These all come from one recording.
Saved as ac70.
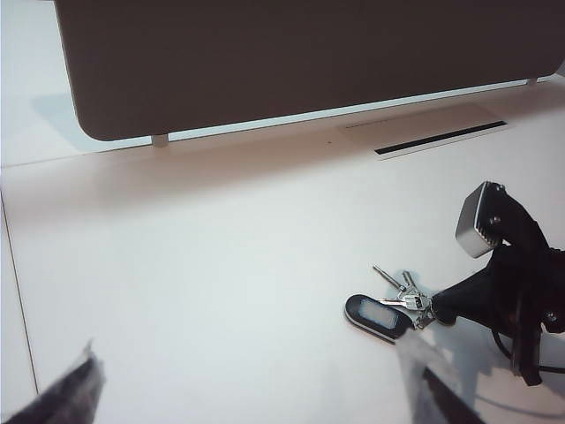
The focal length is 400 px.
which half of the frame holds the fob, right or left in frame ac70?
right
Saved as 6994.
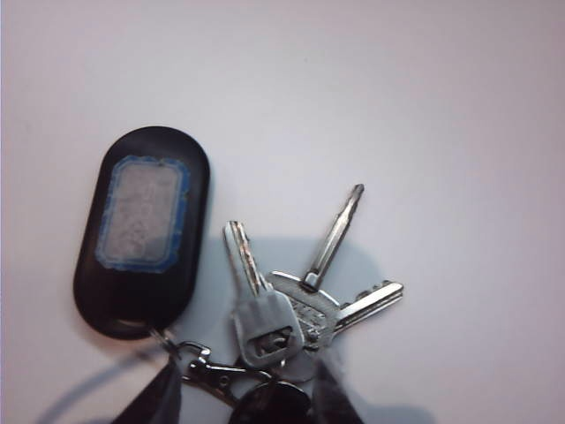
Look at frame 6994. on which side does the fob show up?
left
